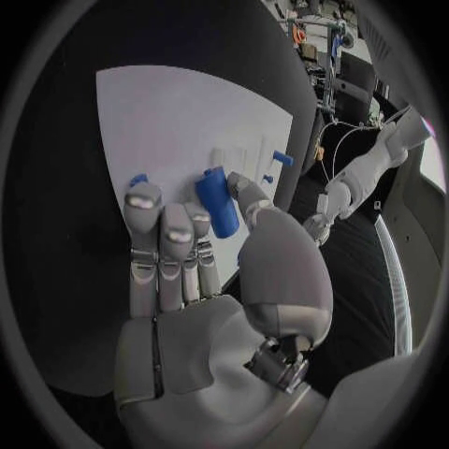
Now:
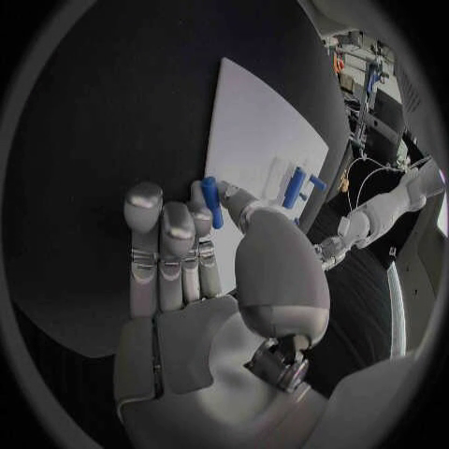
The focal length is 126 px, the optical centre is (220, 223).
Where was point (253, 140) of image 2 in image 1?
[173, 142]
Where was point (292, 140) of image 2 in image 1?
[236, 122]
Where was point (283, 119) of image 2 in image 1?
[215, 100]
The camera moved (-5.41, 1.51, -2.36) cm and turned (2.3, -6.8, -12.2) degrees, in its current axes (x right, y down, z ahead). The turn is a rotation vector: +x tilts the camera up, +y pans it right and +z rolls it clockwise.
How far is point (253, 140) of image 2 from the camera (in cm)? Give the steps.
Same point in image 1: (173, 142)
Lens distortion: too large to triangulate
Depth ≈ 12.7 cm
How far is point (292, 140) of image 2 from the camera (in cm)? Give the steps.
Same point in image 1: (236, 122)
Lens distortion: too large to triangulate
Depth ≈ 16.0 cm
